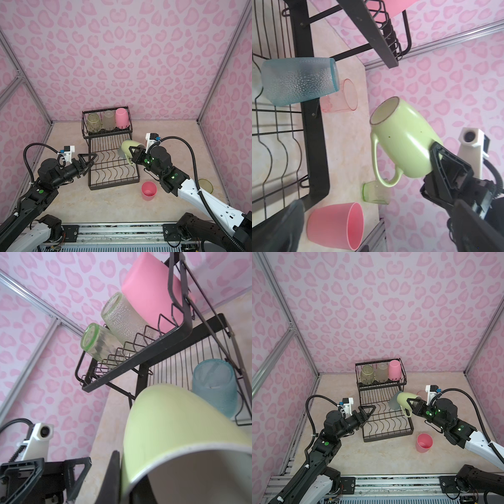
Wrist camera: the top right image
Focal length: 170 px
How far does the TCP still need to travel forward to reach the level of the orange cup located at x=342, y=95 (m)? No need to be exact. around 0.34 meters
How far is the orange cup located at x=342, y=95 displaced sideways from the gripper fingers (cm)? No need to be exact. left: 8 centimeters
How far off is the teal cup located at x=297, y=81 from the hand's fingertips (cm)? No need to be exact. around 25 centimeters
